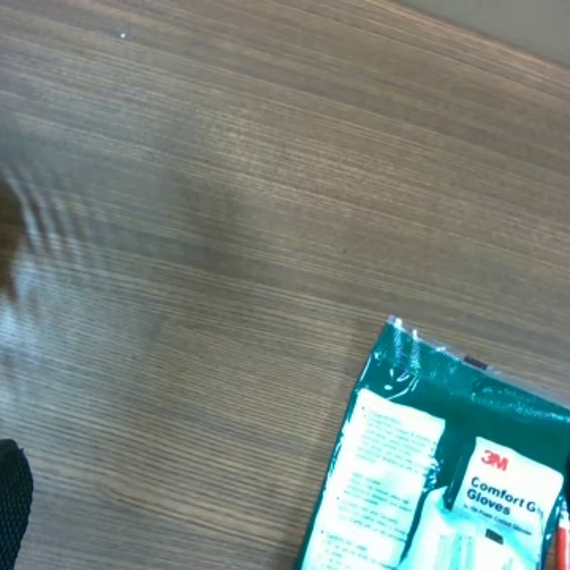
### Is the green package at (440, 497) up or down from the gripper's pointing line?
down

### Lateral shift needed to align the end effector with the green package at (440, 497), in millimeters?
right by 78 mm

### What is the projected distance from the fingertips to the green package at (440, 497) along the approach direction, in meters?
approx. 0.131 m

